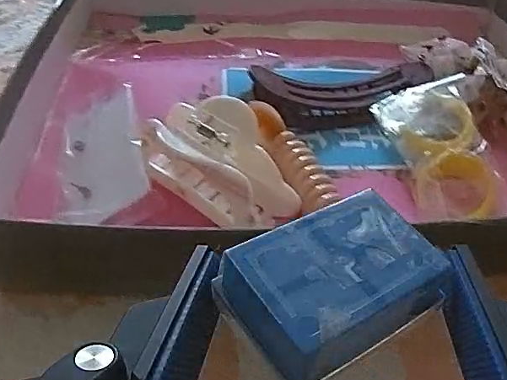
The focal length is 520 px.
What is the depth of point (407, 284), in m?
0.101
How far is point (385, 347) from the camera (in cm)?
17.2
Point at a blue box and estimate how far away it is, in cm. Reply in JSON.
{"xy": [330, 289], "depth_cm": 9.9}
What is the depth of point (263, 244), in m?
0.105
